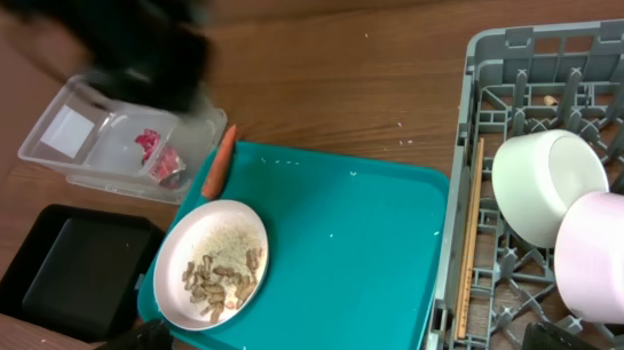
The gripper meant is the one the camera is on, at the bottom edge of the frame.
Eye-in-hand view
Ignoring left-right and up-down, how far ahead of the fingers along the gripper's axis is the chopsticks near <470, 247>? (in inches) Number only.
11.4
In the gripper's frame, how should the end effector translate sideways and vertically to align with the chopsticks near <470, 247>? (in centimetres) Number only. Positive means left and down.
[-13.5, 14.7]
